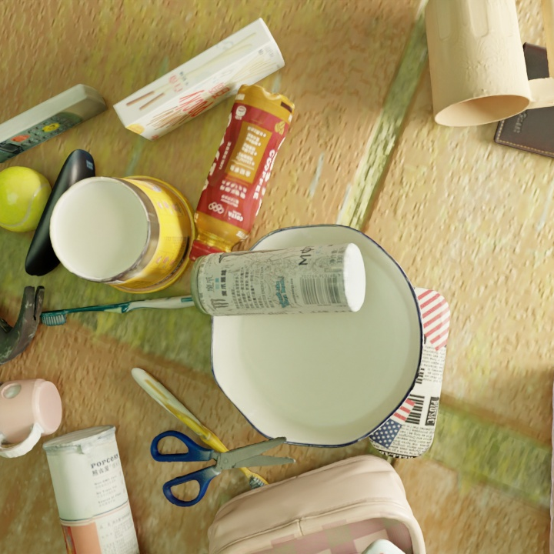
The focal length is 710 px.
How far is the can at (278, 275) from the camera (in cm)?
61.6
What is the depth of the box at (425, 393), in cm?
66.9
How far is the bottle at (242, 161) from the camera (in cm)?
67.8
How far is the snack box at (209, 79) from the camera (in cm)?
66.8
